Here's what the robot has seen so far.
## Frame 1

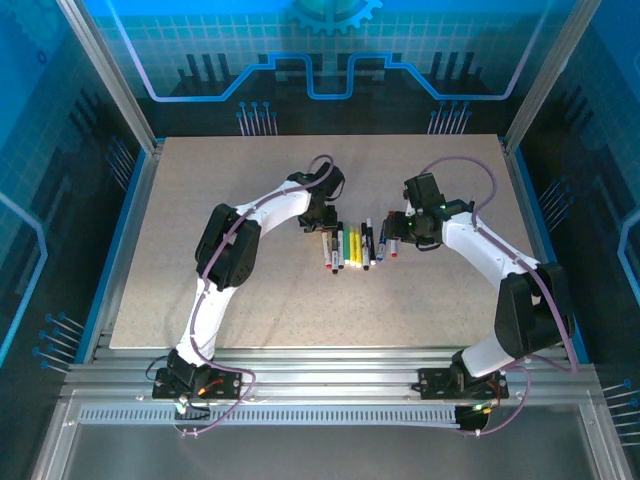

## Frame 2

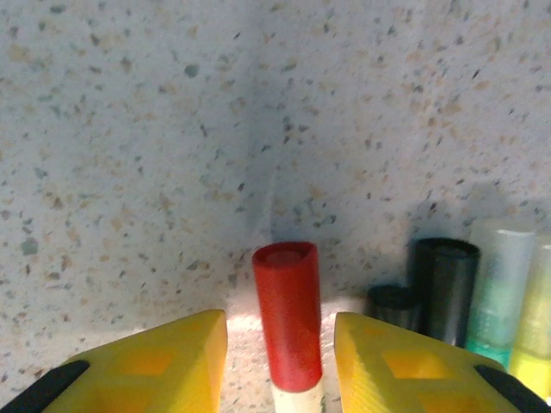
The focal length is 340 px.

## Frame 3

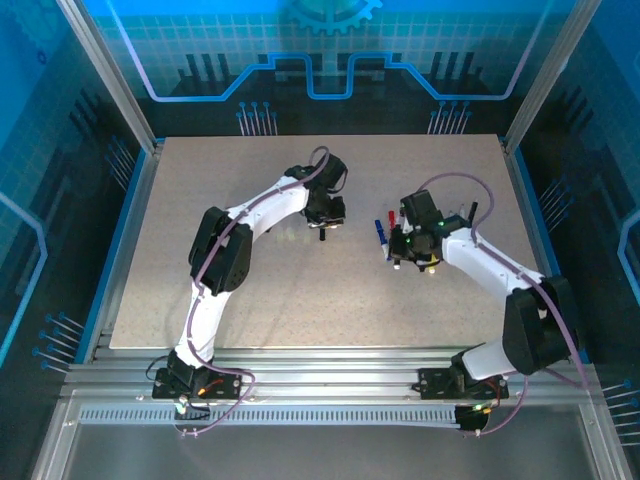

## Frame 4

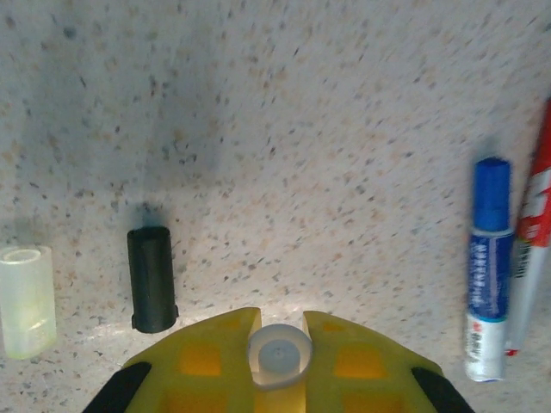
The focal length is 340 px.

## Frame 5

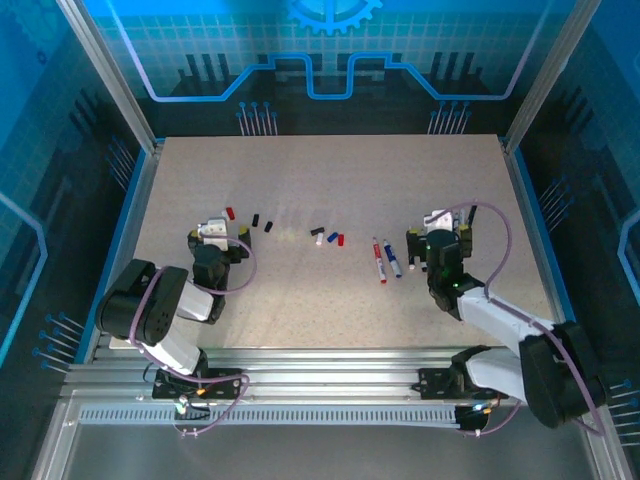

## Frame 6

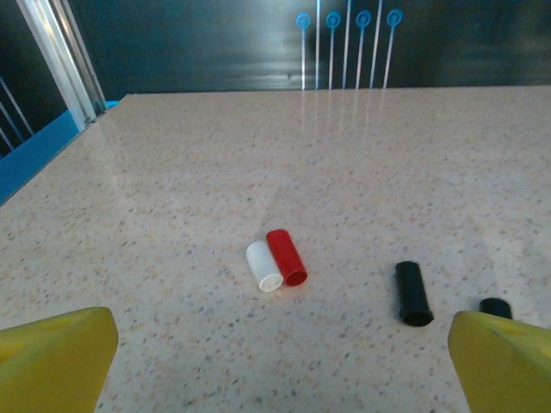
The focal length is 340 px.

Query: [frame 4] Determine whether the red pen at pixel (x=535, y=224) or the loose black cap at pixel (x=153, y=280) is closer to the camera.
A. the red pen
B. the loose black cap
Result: B.
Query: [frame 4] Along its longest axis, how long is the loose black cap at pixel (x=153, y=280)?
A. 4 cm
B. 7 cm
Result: A.
